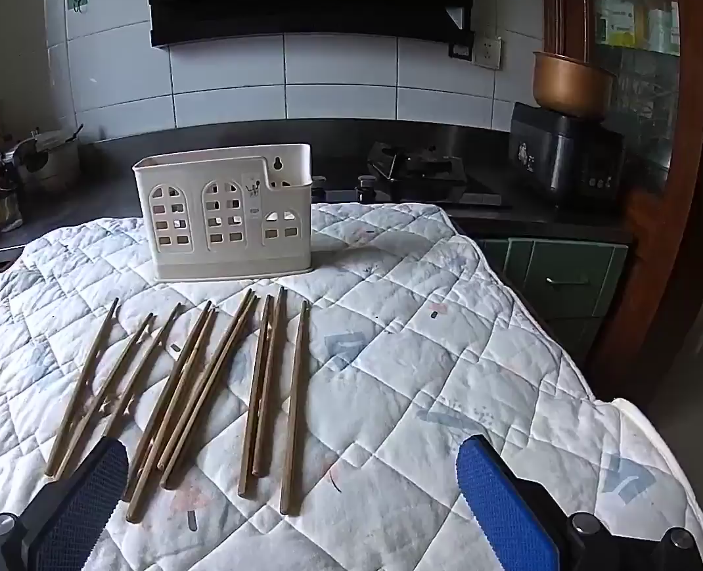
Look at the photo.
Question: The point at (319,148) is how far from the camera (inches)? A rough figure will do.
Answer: 46 in

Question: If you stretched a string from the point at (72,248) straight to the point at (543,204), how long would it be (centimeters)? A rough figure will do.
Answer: 101 cm

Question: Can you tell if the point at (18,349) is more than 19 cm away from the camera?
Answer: yes

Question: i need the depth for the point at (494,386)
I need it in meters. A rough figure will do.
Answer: 0.32 m

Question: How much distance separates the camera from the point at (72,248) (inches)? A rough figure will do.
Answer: 21 in

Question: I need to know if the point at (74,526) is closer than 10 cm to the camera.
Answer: yes

